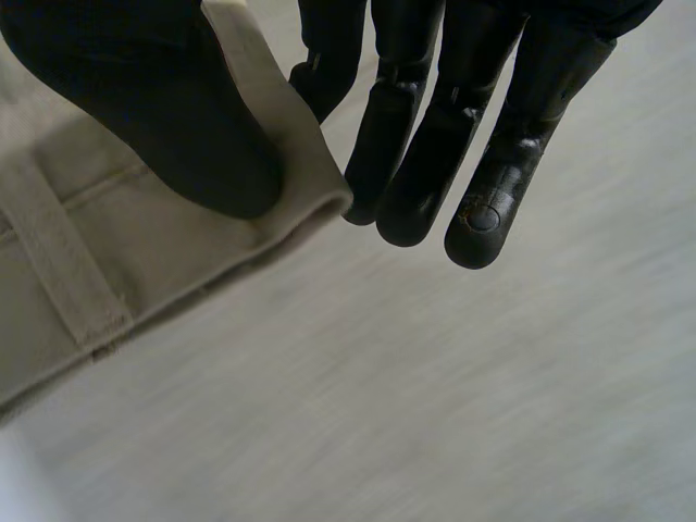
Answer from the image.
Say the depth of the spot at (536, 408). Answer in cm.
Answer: 58.9 cm
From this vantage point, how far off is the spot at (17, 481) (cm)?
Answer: 49.5 cm
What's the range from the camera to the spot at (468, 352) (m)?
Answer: 0.592 m
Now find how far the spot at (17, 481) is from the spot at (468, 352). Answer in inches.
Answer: 22.6 in
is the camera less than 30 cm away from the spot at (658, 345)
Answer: no
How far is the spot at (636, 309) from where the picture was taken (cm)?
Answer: 62.6 cm
